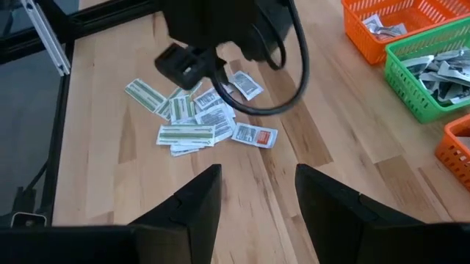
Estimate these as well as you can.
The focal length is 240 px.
If you flipped this picture across its horizontal axis, on which side of the white packet at 252,135 would the green strip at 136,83 be: right or left? left
In a mirrored, selfie-style preview of this shot, which way from the green strip is the white packet at 252,135: left or right? left
Quick one, camera's view: which side of the green-and-white strip packet at 183,135 is closer to the gripper, left or right? right
